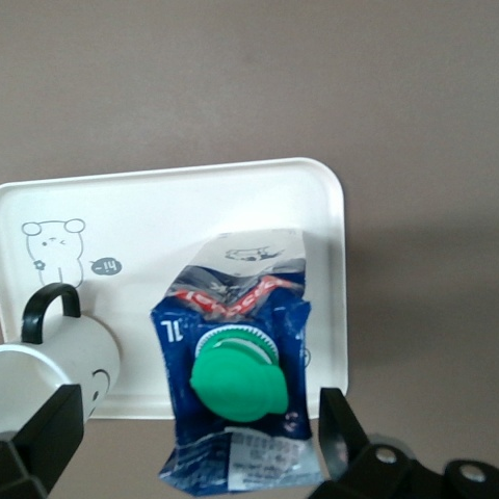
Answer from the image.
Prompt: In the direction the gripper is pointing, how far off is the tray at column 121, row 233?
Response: Estimated 19.1 cm.

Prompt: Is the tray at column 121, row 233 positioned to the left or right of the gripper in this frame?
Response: Left, I think.

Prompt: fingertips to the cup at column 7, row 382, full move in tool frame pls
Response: In the end effector's frame, the offset from the fingertips to the cup at column 7, row 382 is 17.3 cm to the left, 6.8 cm down and 16.2 cm forward.

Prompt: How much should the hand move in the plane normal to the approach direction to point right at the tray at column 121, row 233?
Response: Move the gripper 8.2 cm to the left and 5.3 cm up.

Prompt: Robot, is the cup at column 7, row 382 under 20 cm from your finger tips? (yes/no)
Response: no

